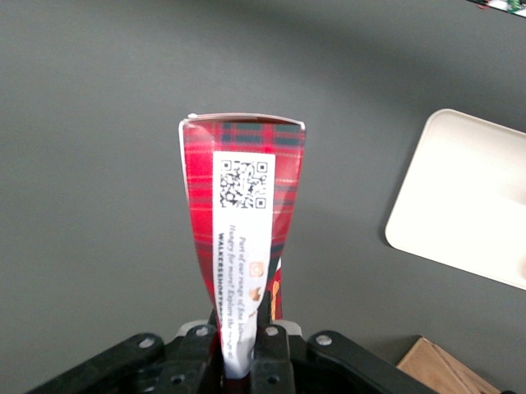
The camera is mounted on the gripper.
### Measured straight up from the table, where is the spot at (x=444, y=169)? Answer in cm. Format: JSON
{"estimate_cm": 0.0}

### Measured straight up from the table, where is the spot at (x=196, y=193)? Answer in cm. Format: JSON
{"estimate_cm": 49.5}

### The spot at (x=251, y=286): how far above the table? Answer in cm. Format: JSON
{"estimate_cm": 49.7}

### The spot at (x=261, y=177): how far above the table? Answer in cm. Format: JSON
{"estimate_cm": 49.6}

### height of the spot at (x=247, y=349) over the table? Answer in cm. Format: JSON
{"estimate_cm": 49.6}

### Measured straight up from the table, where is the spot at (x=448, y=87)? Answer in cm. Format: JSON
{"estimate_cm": 0.0}

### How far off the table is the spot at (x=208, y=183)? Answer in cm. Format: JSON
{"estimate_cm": 49.6}

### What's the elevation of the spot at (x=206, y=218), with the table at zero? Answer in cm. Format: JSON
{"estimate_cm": 49.6}

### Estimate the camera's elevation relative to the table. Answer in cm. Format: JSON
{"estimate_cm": 59.3}

